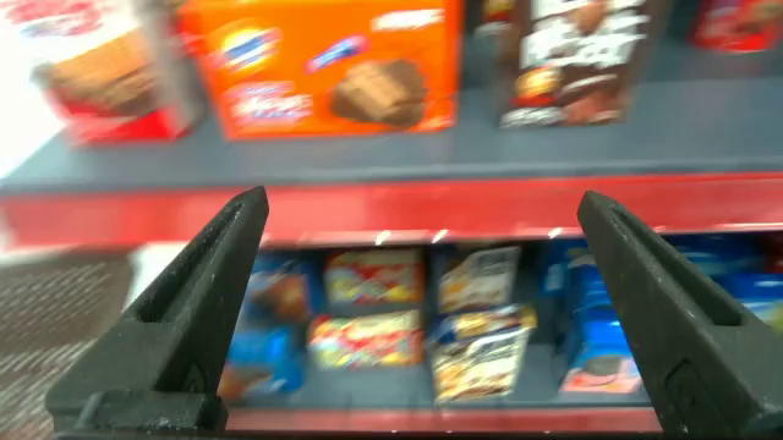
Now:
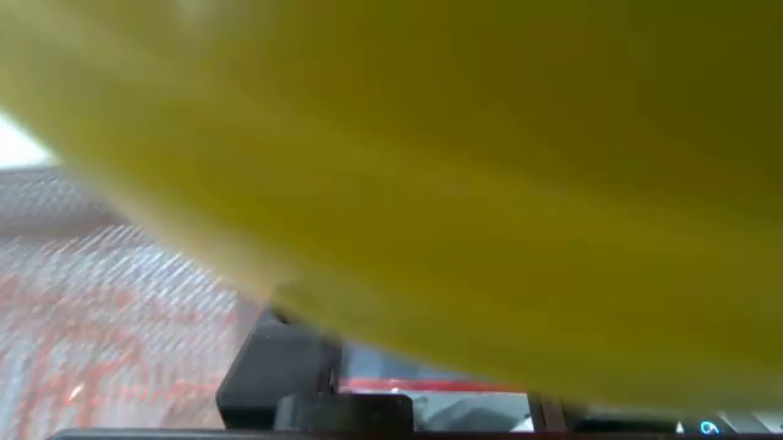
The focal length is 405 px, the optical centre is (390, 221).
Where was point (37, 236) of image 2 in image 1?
out of view
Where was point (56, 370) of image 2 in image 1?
out of view
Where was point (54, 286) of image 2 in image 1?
out of view
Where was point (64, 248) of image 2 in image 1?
out of view
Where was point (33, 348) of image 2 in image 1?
out of view
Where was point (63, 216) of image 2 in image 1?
out of view
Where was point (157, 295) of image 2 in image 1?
out of view
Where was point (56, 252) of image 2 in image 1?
out of view
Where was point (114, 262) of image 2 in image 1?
out of view
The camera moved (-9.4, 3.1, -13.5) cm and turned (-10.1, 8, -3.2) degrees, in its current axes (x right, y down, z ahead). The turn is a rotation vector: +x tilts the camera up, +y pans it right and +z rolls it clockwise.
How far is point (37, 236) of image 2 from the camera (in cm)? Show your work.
Match in image 1: out of view, so can't triangulate
Depth by eye ≈ 36.5 cm
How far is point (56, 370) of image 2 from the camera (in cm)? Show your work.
Match in image 1: out of view, so can't triangulate
Depth by eye ≈ 31.9 cm
